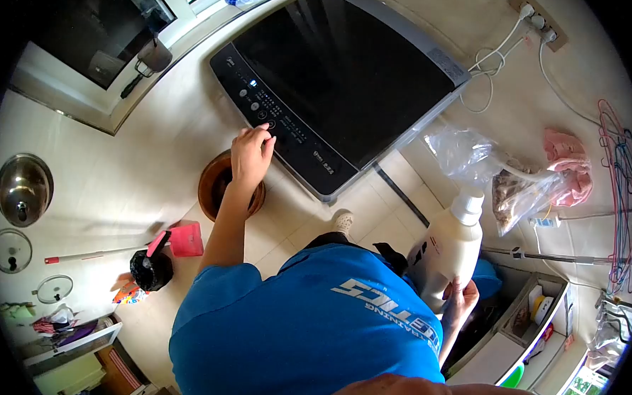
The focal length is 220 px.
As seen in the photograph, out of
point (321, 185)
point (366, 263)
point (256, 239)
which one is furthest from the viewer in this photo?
point (256, 239)

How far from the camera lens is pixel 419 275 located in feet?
1.372

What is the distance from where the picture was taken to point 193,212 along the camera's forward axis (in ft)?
4.232

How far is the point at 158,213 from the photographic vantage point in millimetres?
1062

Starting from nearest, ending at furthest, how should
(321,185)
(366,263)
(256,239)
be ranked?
(366,263) → (321,185) → (256,239)

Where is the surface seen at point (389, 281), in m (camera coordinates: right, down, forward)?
(0.102, 0.116, 0.277)

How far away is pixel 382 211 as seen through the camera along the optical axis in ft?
4.261

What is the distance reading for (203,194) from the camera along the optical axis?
1213mm

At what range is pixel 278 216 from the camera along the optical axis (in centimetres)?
138.0

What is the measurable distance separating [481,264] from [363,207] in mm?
878

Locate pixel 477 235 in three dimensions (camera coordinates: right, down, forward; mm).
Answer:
(286, 64, 305)

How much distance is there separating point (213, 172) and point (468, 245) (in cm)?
123.8

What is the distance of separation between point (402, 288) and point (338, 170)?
252 mm

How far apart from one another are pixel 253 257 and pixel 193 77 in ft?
3.658

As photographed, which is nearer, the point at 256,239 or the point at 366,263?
the point at 366,263

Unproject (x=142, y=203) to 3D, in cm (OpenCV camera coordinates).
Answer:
(-94.3, 2.1, 91.0)

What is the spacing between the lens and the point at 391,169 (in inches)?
51.91

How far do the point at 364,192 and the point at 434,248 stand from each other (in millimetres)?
968

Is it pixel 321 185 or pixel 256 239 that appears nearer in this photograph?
pixel 321 185

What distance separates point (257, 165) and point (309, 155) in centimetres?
10.9

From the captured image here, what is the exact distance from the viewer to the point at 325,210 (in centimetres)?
132.8

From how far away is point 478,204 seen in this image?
0.298 meters
